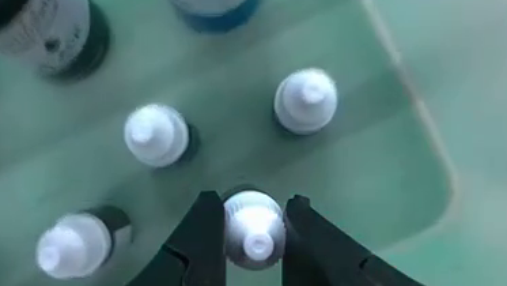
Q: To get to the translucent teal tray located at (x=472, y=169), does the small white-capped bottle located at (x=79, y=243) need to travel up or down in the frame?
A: up
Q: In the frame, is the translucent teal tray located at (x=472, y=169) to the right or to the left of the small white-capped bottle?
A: right
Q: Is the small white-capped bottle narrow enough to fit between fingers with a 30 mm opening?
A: yes
